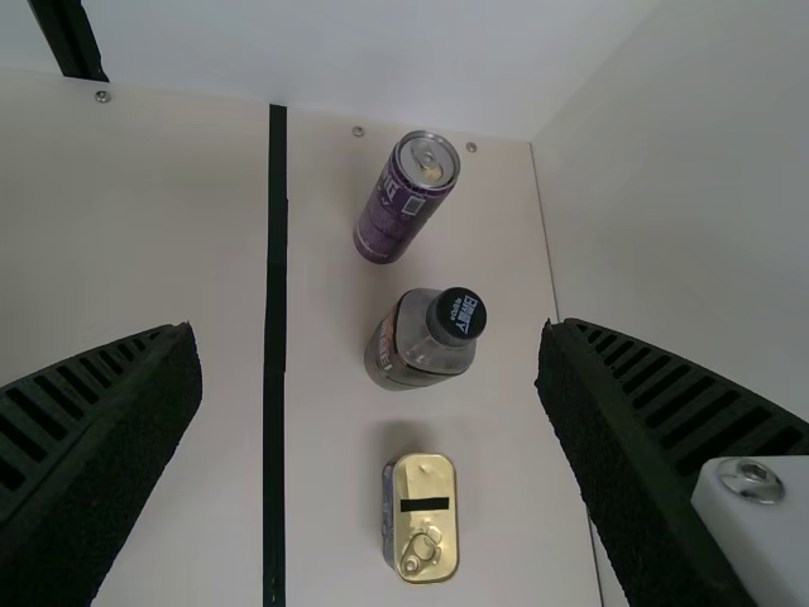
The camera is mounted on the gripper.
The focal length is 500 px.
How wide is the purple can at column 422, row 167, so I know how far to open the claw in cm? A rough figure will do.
5

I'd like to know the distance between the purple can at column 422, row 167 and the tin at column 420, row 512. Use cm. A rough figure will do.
28

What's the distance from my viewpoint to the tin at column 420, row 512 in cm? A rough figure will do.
41

